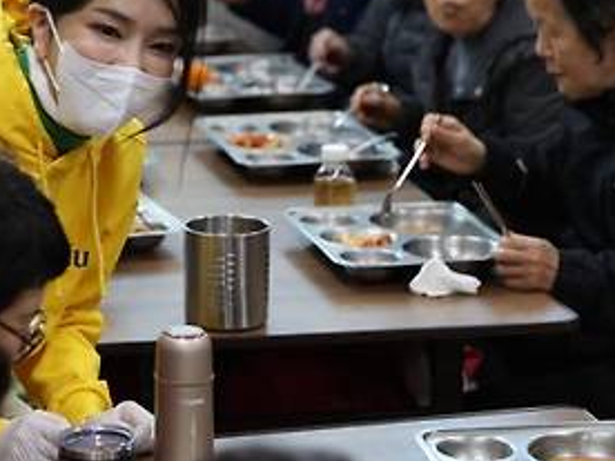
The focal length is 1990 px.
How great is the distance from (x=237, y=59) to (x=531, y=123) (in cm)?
167

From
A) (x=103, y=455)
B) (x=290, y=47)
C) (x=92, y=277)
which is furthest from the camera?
(x=290, y=47)

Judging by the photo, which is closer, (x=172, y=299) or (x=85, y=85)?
(x=85, y=85)

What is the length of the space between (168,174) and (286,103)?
100 cm

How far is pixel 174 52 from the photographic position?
9.23 ft

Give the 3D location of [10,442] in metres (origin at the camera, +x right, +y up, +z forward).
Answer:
(-0.39, -0.27, 2.56)

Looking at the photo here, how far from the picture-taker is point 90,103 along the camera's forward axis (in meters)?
2.77

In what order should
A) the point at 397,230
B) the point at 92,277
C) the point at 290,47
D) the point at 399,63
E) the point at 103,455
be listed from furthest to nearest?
the point at 290,47, the point at 399,63, the point at 397,230, the point at 92,277, the point at 103,455

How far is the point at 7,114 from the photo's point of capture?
2772 mm

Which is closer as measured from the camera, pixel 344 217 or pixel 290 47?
pixel 344 217

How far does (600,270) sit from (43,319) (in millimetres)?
1260

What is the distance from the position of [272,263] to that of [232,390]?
25 centimetres

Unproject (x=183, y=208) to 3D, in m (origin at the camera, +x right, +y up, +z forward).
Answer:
(-0.26, 0.05, 4.15)

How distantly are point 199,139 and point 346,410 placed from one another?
129cm

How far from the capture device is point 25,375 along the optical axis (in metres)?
2.87

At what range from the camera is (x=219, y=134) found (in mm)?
4636

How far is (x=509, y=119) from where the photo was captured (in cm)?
451

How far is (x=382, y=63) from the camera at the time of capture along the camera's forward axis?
5.54 meters

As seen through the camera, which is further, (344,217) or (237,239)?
(344,217)

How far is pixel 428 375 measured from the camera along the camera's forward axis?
3.46m

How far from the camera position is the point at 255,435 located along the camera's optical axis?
279cm

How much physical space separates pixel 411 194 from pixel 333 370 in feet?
1.94

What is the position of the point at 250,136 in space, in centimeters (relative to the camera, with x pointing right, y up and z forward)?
(-13, 22, 463)
